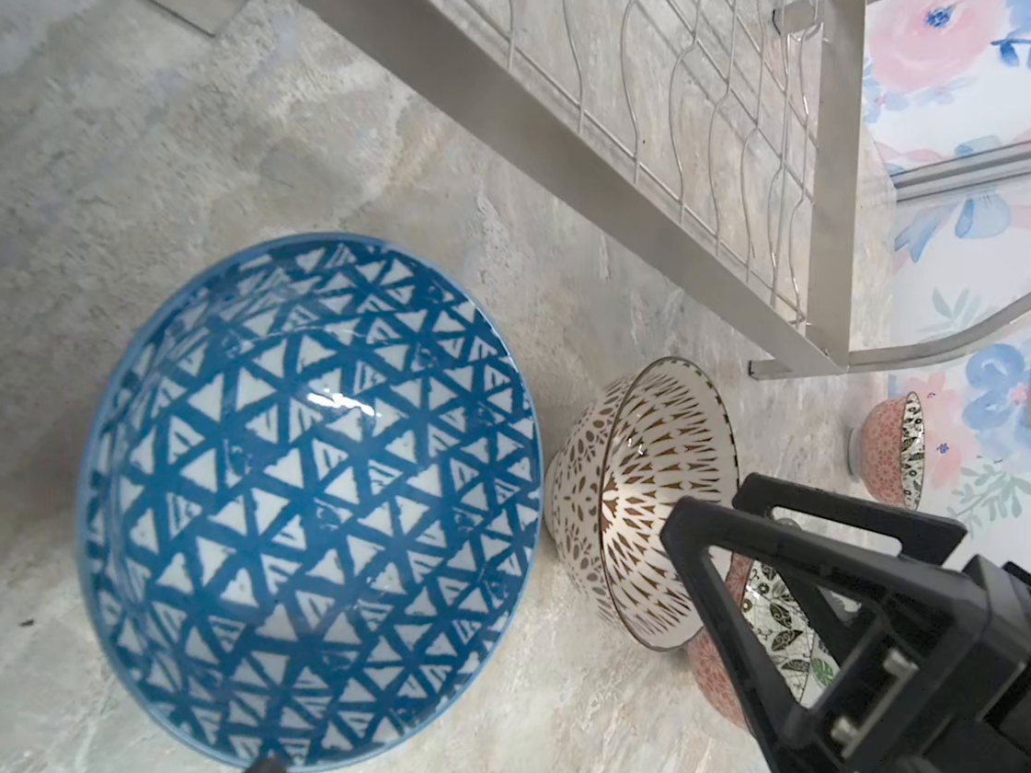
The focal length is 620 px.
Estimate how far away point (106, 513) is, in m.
0.115
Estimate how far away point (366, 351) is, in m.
0.187
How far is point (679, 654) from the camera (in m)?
0.376
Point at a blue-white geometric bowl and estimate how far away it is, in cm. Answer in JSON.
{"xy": [311, 501], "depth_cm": 18.8}
